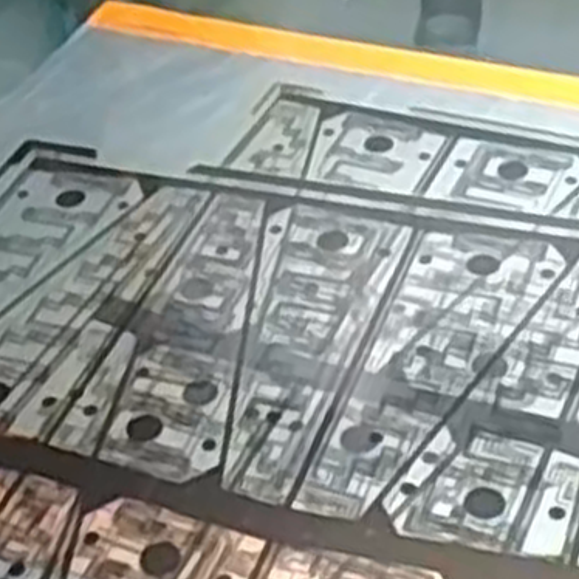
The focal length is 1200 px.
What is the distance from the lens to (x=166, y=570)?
15.76 inches

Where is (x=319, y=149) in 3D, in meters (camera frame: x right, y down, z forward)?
(0.014, -0.066, 0.564)

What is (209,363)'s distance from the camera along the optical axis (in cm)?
46.8

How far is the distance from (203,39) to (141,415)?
276 mm

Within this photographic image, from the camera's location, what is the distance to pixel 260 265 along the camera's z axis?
1.669 feet

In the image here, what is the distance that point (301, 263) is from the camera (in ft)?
1.660

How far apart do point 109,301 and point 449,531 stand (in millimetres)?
184

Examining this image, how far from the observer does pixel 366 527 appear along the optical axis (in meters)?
0.400

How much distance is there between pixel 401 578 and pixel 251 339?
0.127 m

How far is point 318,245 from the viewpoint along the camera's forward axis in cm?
51.4

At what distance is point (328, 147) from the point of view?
0.563 meters

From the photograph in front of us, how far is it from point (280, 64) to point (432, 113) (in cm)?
9.5

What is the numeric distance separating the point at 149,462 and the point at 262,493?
45mm

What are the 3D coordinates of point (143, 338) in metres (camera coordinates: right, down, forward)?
(-0.058, 0.019, 0.484)

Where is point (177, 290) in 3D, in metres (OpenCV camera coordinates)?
(-0.046, 0.000, 0.502)

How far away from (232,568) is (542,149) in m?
0.256

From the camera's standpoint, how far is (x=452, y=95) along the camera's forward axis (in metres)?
0.587

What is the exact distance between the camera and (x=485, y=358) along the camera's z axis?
451mm
